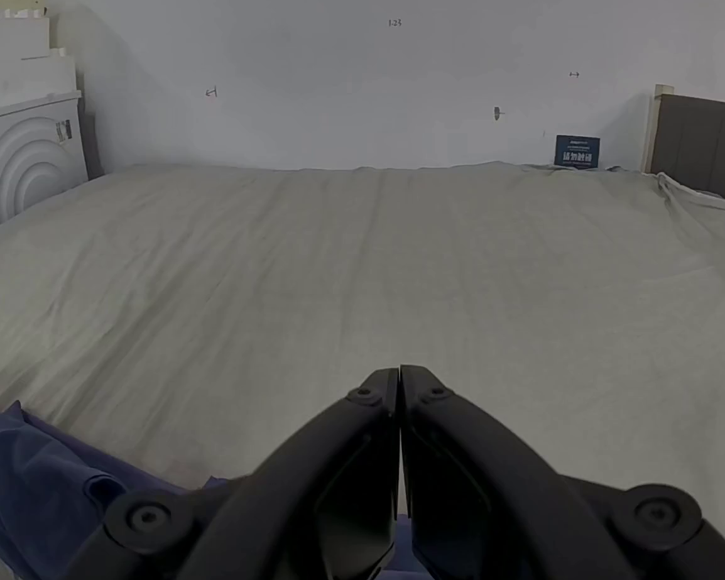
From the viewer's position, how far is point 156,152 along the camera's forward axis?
1175mm

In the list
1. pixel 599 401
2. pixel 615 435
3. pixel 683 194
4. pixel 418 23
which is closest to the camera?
pixel 615 435

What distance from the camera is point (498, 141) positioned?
3.379 feet

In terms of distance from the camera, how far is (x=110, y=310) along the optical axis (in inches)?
16.39

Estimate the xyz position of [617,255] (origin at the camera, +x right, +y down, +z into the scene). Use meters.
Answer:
(0.411, -0.039, 0.480)

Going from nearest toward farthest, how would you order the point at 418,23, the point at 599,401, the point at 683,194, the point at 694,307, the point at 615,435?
the point at 615,435, the point at 599,401, the point at 694,307, the point at 683,194, the point at 418,23

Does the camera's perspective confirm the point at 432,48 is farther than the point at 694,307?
Yes

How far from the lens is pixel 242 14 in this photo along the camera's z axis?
886mm

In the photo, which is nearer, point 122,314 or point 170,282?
point 122,314

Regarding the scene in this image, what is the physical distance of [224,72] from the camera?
999 mm

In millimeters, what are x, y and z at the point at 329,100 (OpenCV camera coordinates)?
(-118, -591, 1023)

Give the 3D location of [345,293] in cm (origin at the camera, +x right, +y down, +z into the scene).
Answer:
(-2.1, 0.5, 45.6)

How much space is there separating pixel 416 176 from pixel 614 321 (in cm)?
68.7

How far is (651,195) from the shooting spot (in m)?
0.69

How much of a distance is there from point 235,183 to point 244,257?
45.9 centimetres

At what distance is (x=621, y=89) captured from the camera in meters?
0.86

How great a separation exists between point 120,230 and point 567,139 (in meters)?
1.31

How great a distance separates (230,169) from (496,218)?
85.2 centimetres

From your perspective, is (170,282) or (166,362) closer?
(166,362)

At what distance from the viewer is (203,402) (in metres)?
0.31

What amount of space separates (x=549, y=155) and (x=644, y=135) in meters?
0.41

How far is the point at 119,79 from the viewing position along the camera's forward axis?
3.383 feet

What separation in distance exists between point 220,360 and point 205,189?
0.66 m
